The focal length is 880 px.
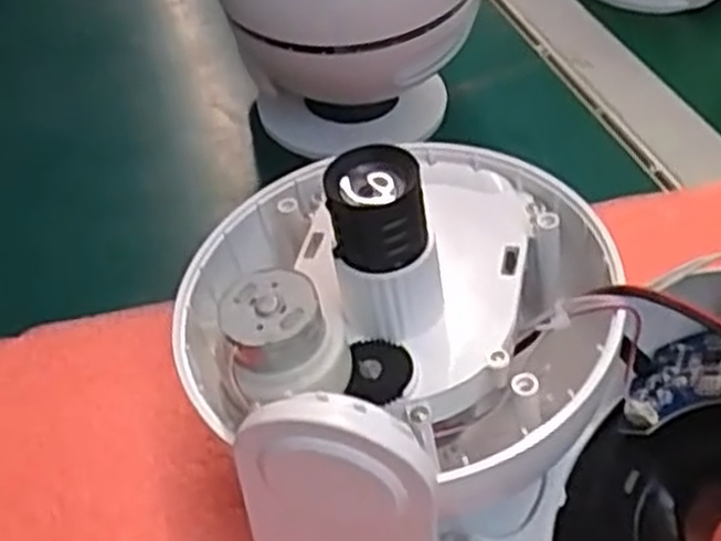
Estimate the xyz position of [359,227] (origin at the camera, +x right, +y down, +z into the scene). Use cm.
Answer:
(0.0, -1.1, 20.8)

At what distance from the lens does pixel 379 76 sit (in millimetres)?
371

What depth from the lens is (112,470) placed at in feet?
0.94

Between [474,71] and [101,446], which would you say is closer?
[101,446]

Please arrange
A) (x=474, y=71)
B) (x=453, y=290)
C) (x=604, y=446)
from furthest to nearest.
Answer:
(x=474, y=71), (x=604, y=446), (x=453, y=290)

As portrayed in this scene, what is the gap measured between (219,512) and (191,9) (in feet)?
1.08

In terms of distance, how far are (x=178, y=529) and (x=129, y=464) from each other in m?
0.03

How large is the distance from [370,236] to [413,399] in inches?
1.65

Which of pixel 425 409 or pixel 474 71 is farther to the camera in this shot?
pixel 474 71

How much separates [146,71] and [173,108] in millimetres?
45

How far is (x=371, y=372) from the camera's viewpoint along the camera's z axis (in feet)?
0.74

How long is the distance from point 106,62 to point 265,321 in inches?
12.60

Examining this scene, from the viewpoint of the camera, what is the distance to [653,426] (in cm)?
25.5

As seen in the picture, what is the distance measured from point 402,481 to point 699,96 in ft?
1.56

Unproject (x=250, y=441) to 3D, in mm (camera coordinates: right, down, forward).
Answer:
(-25, 37, 198)

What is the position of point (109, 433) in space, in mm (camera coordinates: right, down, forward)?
(-84, 53, 297)

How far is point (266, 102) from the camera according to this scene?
438 mm

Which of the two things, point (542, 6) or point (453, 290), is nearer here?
point (453, 290)

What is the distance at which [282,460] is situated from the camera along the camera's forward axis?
0.647 feet

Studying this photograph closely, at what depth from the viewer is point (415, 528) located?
0.21 metres

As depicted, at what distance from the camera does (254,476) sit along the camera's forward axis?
207mm

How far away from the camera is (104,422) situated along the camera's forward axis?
0.985ft

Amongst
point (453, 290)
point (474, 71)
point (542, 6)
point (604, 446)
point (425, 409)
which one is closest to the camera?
point (425, 409)
